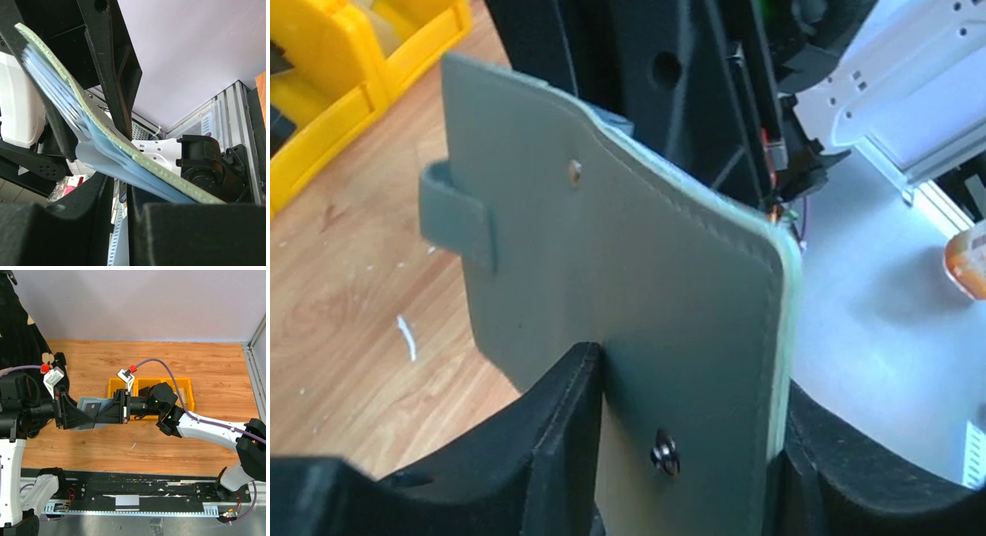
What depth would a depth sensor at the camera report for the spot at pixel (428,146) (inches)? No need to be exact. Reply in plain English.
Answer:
The estimated depth of the spot at pixel (428,146) from the camera is 21 inches.
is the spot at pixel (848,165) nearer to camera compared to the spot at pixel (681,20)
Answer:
no
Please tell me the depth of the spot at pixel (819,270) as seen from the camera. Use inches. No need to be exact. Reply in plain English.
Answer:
In this image, the depth of the spot at pixel (819,270) is roughly 29 inches.
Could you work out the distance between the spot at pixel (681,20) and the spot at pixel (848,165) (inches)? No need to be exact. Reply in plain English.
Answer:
Straight-line distance, the spot at pixel (681,20) to the spot at pixel (848,165): 30 inches.
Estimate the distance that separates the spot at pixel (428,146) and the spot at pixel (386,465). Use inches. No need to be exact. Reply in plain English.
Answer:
As the crow flies, the spot at pixel (428,146) to the spot at pixel (386,465) is 10 inches.
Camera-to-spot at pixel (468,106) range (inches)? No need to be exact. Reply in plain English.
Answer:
The spot at pixel (468,106) has a depth from the camera of 7 inches.
